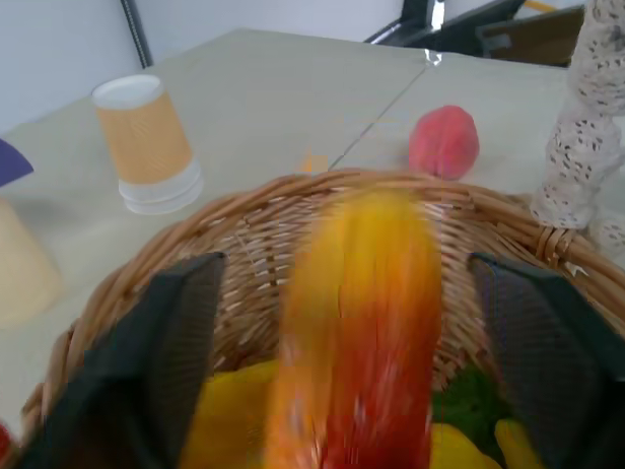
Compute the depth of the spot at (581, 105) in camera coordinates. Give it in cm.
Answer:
13.0 centimeters
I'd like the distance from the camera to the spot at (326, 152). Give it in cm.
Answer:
40.2 centimeters
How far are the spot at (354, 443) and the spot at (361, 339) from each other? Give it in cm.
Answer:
2.4 centimeters
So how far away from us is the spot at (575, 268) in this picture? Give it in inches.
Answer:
5.8 inches
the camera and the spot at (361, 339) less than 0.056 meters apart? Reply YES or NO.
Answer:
NO
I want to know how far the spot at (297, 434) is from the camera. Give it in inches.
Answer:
3.9 inches
